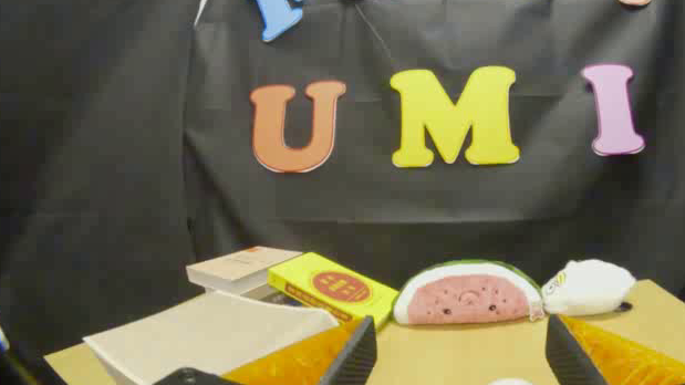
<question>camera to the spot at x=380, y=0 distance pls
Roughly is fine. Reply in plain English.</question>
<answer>The camera sees the spot at x=380, y=0 at a depth of 1003 millimeters.</answer>
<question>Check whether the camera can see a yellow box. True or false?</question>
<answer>True.</answer>
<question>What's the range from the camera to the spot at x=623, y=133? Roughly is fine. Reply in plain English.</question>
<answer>The camera is separated from the spot at x=623, y=133 by 755 millimeters.</answer>
